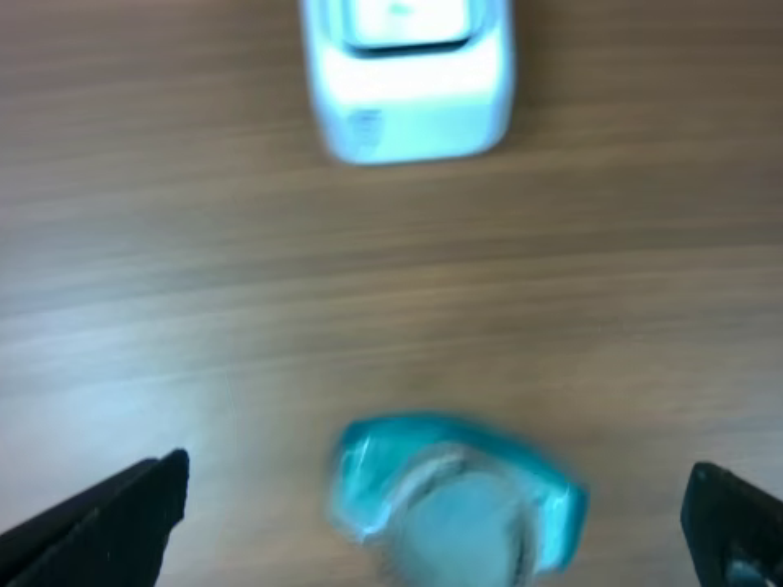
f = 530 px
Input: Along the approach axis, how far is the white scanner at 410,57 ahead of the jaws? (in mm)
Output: 204 millimeters.
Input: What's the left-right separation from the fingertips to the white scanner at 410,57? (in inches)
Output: 0.4 inches left.
